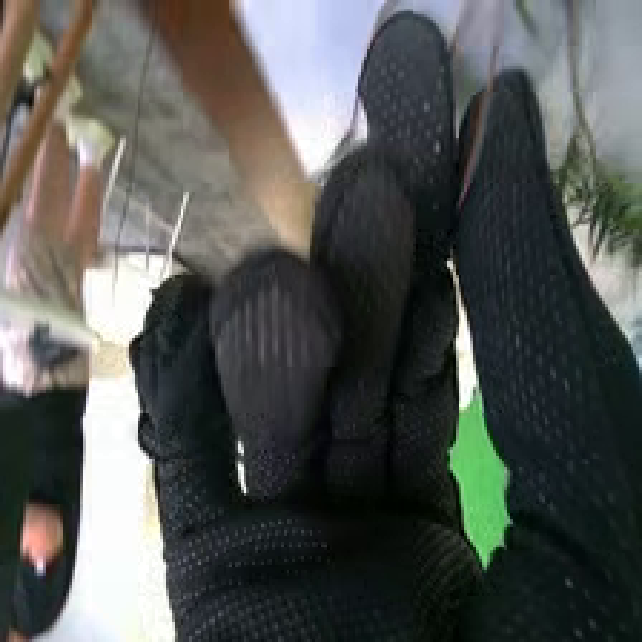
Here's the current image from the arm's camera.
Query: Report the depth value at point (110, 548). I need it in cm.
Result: 266.9 cm
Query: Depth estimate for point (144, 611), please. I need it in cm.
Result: 268.7 cm
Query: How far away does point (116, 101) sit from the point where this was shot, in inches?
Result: 66.2 in
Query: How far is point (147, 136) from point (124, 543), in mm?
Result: 1976 mm
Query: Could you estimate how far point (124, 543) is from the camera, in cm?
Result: 267.2 cm
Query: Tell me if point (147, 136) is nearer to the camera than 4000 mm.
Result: yep
